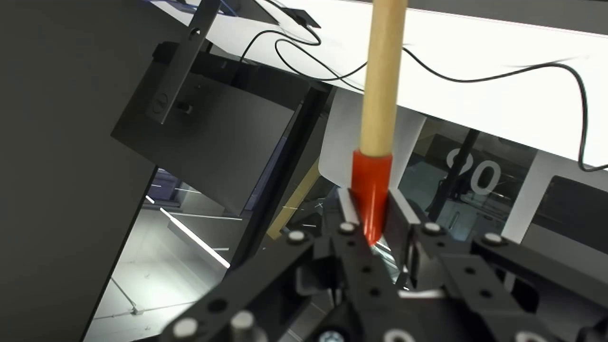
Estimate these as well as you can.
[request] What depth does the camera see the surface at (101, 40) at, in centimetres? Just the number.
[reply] 148.0
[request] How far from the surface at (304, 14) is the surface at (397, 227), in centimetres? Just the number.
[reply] 75.8
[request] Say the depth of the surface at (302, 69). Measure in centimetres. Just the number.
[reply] 137.4
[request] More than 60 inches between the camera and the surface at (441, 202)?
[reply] Yep
